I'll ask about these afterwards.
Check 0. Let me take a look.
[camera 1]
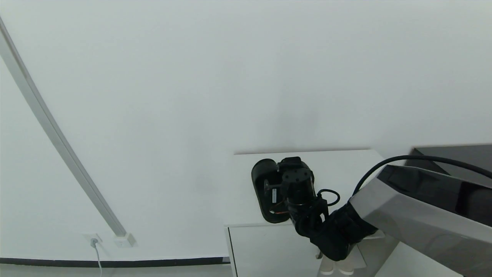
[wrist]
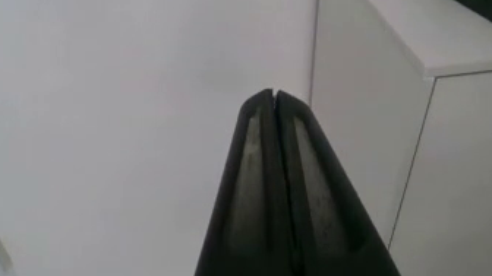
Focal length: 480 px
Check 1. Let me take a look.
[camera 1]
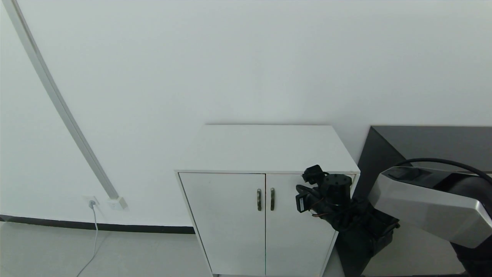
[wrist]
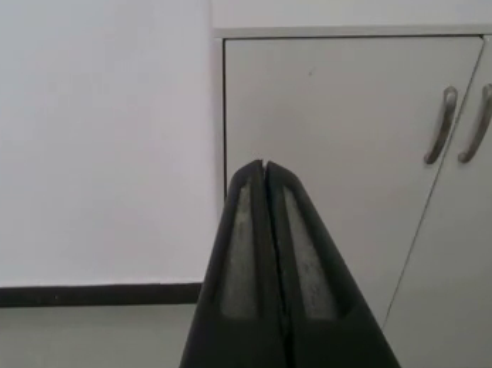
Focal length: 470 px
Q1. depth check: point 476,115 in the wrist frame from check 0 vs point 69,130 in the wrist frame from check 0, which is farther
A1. point 69,130 in the wrist frame from check 0

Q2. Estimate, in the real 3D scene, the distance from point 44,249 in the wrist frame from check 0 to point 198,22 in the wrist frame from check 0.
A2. 18.3 in

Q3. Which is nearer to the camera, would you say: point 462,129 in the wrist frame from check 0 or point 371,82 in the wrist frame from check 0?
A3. point 462,129 in the wrist frame from check 0

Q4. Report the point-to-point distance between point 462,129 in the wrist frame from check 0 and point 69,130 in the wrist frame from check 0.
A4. 18.6 in

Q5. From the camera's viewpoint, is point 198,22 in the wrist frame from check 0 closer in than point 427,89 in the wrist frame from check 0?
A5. no

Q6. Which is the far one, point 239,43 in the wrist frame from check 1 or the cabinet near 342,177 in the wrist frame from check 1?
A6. the cabinet near 342,177 in the wrist frame from check 1

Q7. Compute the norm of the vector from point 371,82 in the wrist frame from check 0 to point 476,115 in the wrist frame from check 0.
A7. 4.0 in

